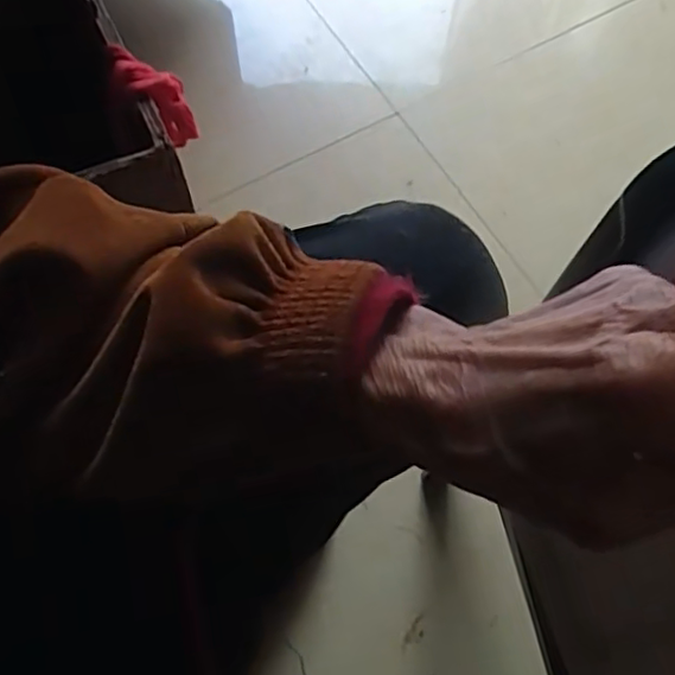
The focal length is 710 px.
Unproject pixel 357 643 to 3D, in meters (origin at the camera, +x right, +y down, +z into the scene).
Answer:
(0.019, 0.284, 0.664)

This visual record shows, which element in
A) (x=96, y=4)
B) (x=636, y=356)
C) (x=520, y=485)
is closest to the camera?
(x=636, y=356)

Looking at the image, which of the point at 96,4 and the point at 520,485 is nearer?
the point at 520,485

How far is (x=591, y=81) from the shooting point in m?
0.97

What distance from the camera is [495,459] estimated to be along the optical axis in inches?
7.35

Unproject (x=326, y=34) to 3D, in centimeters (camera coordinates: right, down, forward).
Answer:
(-1.4, -39.7, 92.8)

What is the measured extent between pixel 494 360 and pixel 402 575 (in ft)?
1.77

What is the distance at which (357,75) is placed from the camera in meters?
0.94

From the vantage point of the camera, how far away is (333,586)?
679mm

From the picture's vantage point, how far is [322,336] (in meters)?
0.21

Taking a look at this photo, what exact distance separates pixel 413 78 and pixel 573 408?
2.900ft

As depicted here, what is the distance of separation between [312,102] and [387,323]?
2.635 ft

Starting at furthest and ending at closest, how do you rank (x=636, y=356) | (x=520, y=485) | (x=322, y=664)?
1. (x=322, y=664)
2. (x=520, y=485)
3. (x=636, y=356)

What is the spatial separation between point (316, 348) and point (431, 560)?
53.7 centimetres

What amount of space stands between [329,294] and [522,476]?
3.08 inches

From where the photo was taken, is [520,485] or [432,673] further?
[432,673]

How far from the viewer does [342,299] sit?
0.22 meters

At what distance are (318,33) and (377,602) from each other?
2.292 feet

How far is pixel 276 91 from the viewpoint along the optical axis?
976mm

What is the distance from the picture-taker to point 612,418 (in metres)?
0.17

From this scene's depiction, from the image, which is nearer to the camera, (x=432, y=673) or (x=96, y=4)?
(x=96, y=4)

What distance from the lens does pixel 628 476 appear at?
0.567 feet

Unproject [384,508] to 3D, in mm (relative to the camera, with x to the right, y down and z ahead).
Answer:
(47, 168, 701)
